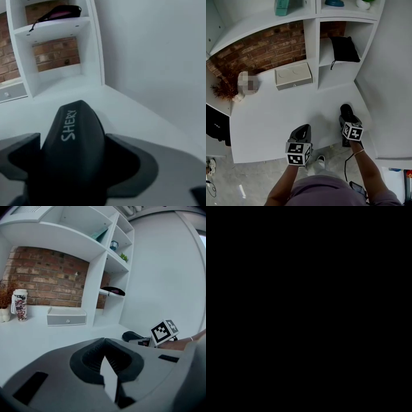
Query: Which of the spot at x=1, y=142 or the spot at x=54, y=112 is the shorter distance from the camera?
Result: the spot at x=1, y=142
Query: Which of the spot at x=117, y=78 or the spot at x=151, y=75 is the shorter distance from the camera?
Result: the spot at x=151, y=75
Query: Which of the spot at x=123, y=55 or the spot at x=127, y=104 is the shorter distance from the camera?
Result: the spot at x=127, y=104
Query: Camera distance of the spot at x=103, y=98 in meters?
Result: 0.266 metres
